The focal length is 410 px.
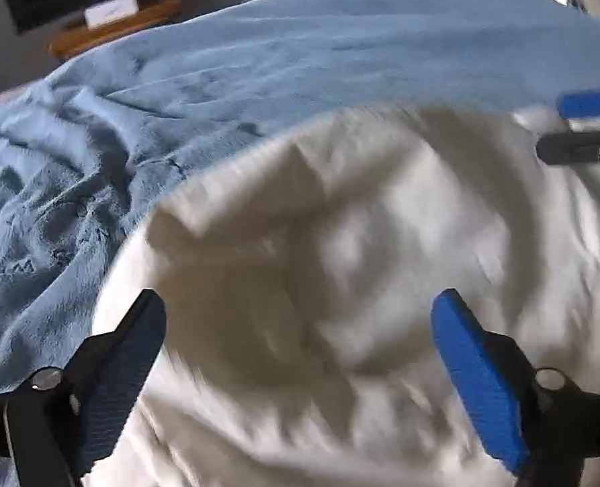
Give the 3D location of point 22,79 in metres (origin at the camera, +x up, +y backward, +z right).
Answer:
(0.592, -1.240, -1.080)

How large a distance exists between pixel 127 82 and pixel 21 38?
1140mm

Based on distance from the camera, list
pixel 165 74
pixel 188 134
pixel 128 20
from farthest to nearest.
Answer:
1. pixel 128 20
2. pixel 165 74
3. pixel 188 134

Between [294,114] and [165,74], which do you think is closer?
[294,114]

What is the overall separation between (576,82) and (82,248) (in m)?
0.600

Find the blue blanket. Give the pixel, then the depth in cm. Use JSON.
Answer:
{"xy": [314, 52], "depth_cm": 51.0}

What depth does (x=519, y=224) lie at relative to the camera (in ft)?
0.755

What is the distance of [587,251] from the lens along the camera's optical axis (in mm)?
223

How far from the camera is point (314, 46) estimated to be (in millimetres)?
516

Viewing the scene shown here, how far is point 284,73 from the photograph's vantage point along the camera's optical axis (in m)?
0.489

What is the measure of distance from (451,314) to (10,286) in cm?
35.2

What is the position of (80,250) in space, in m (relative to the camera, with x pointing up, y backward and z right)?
(-0.011, -0.329, -0.192)

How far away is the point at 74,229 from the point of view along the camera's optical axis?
13.52 inches

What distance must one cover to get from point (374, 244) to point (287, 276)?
0.161 feet

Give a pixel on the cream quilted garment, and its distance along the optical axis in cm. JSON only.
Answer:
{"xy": [366, 287], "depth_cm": 20.8}

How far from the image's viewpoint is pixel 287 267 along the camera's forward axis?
0.689ft

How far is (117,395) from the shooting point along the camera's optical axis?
0.084 metres

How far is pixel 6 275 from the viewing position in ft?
0.999

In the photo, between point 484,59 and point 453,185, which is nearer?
point 453,185
